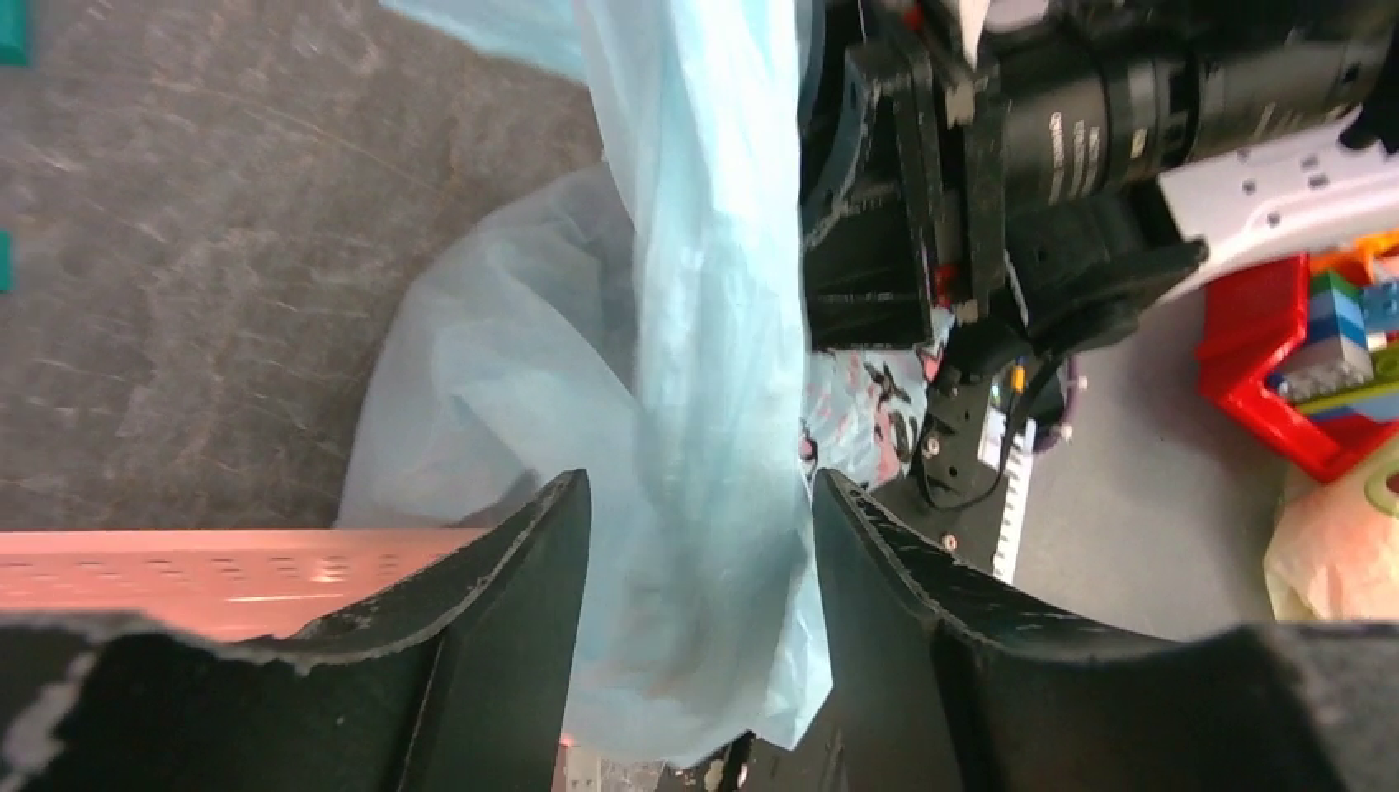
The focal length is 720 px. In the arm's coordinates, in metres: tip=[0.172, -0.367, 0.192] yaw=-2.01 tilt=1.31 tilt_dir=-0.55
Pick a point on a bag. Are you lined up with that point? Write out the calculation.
Bag: pixel (693, 297)
Spot straight below the gripper: (701, 486)
Error right in the image ≈ -0.014 m
Error up in the image ≈ 0.023 m
Image right, in the arm's axes = (cos(yaw), sin(yaw)) = (cos(-2.01), sin(-2.01)) = (-0.425, -0.905)
Image up, in the arm's axes = (-sin(yaw), cos(yaw)) = (0.905, -0.425)
Move = error right × image right + error up × image up = -0.014 × (-0.425, -0.905) + 0.023 × (0.905, -0.425) = (0.027, 0.003) m
New position = tip + move = (0.172, -0.367) + (0.027, 0.003) = (0.199, -0.364) m
Distance to move = √(0.027² + 0.003²) = 0.027 m
Lined up (within 0.02 m)? 0.027 ≥ 0.02, so no
